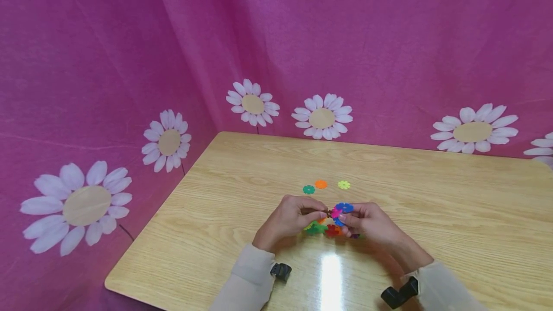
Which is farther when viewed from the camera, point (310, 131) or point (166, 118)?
point (310, 131)

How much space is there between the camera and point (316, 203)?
1.427 ft

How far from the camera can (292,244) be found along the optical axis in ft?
1.59

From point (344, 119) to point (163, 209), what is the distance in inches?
23.33

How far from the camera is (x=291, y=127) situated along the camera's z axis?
0.73m

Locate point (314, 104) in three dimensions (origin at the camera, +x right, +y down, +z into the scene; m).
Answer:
(0.122, -0.169, 0.643)

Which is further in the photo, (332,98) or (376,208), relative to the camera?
(332,98)

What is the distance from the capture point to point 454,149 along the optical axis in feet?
2.08

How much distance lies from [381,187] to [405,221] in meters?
0.10

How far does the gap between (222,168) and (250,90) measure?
0.28 meters

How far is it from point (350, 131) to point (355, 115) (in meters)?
0.07

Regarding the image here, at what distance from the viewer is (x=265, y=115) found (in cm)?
73.2

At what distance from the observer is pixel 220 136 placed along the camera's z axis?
31.96 inches

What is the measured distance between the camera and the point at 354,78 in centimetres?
56.3

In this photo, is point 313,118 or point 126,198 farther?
point 313,118

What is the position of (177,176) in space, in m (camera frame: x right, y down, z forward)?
(-0.281, 0.067, 0.635)

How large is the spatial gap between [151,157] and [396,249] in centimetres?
54.2

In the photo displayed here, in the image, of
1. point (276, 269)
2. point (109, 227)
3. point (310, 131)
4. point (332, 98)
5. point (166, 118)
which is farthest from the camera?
point (310, 131)

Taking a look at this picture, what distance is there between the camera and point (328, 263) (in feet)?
1.47

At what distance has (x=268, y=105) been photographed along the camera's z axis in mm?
689

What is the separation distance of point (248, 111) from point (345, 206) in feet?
1.57

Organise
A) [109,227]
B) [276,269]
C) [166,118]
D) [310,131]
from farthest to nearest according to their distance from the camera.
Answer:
[310,131] → [166,118] → [109,227] → [276,269]

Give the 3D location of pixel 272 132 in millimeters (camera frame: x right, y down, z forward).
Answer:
(-2, -94, 782)
